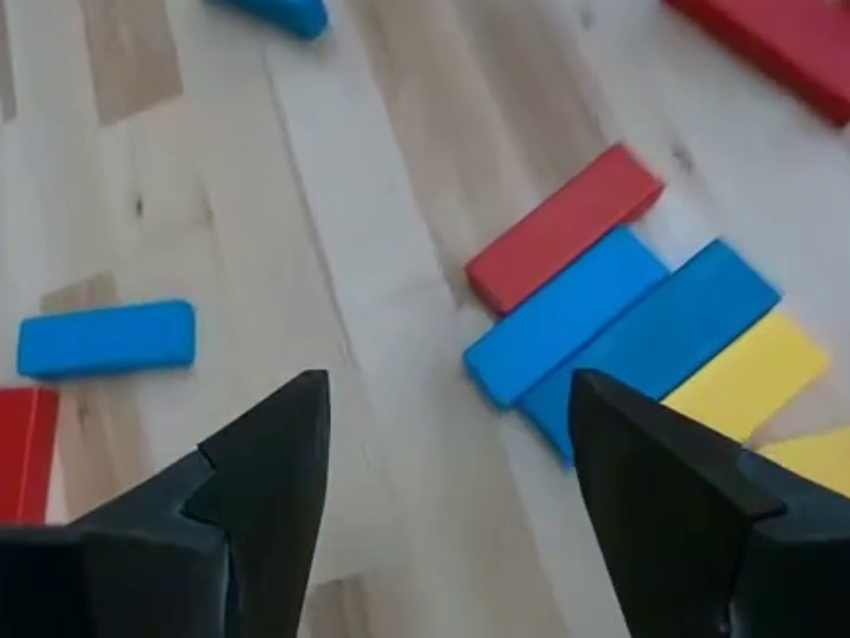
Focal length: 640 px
The gripper-frame move from the fingertips to the red block at pixel <613, 189> is 7.2 cm to the right, 1.0 cm up and 13.4 cm forward.
Laterally, the blue block at pixel <526, 345> lies away from the gripper tips by 3.8 cm to the right.
The forward offset of the blue block at pixel <526, 345> from the gripper's fingertips along the gripper's pointing direction is 10.6 cm.
I need to move sideways to line up with the yellow block at pixel <773, 362>, and the move is 11.5 cm to the right.
